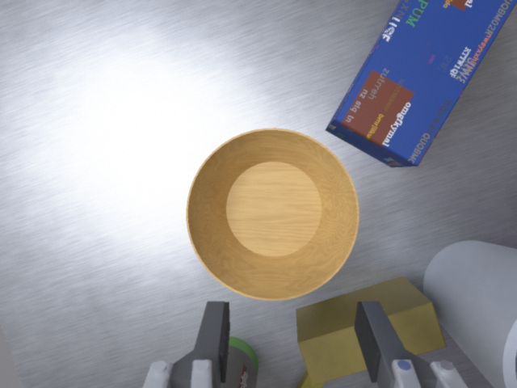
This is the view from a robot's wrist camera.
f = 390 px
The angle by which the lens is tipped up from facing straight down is 5°.
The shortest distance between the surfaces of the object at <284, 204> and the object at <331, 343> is 2.0cm.
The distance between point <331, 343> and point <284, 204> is 9.8cm.
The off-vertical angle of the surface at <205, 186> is 24°.
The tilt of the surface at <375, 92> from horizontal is 0°.
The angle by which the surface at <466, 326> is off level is 88°.
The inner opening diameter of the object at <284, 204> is 10.5cm.
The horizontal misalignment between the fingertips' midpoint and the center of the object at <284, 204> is 4.0cm.
